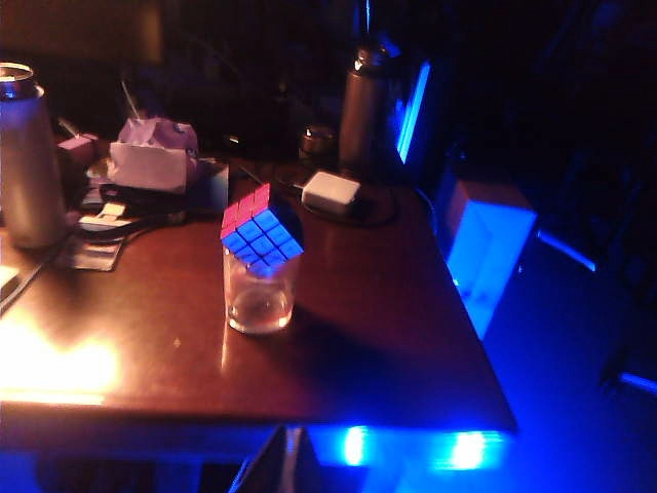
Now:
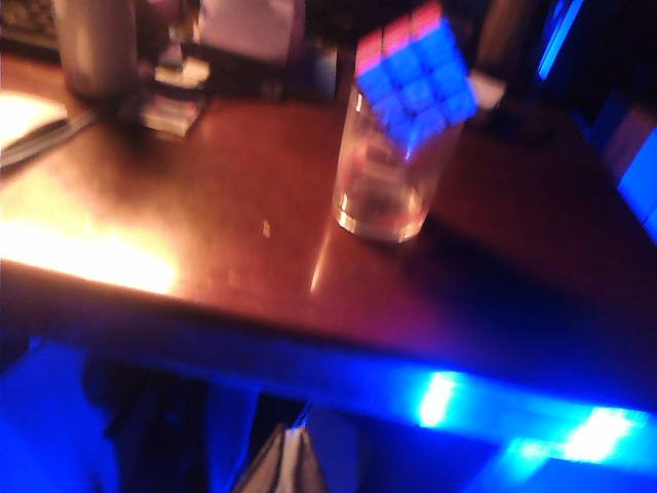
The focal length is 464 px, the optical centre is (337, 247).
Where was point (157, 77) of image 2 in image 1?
[82, 221]
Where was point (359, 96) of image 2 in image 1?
[226, 248]
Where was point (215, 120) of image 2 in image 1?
[133, 250]
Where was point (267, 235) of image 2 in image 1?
[177, 346]
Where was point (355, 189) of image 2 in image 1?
[238, 301]
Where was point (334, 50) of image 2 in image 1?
[226, 164]
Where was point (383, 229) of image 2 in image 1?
[262, 325]
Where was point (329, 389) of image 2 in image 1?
[231, 448]
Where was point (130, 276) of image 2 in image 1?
[83, 397]
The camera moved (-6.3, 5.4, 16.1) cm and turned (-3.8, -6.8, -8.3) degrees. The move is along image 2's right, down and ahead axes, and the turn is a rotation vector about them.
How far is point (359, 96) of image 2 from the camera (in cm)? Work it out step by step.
Match in image 1: (226, 248)
Lens distortion: small
Corrected for the turn = (226, 248) rotated by (3.8, 6.8, 8.3) degrees = (286, 206)
Disparity in y = 206 − 96 = 110 px
Pixels from centre = 206 − 247 = -41 px
Depth = (focal length × move down − pixels from centre × move ahead) ÷ disparity = (464 × 5.4 − (-41) × 16.1) ÷ 110 = (2505.6 − (-660.1)) ÷ 110 = 3165.7 ÷ 110 = 28.8 cm
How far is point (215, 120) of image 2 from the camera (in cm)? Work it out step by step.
Match in image 1: (133, 250)
Lens distortion: small
Corrected for the turn = (133, 250) rotated by (3.8, 6.8, 8.3) degrees = (199, 195)
Disparity in y = 195 − 120 = 75 px
Pixels from centre = 195 − 247 = -52 px
Depth = (focal length × move down − pixels from centre × move ahead) ÷ disparity = (464 × 5.4 − (-52) × 16.1) ÷ 75 = (2505.6 − (-837.2)) ÷ 75 = 3342.8 ÷ 75 = 44.6 cm
